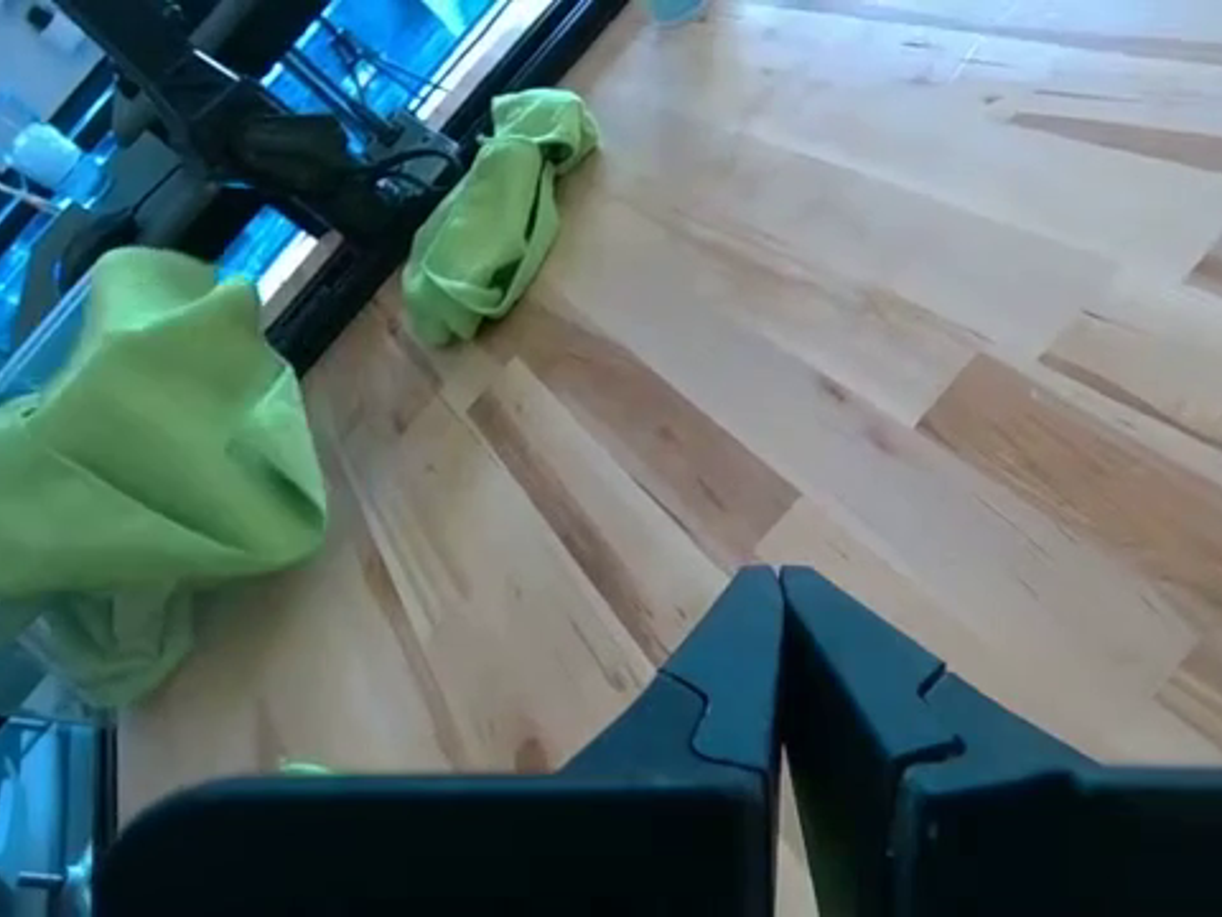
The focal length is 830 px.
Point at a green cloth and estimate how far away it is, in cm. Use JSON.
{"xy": [484, 238], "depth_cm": 50.3}
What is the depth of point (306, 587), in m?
0.49
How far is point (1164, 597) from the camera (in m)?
0.23
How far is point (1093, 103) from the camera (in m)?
0.33
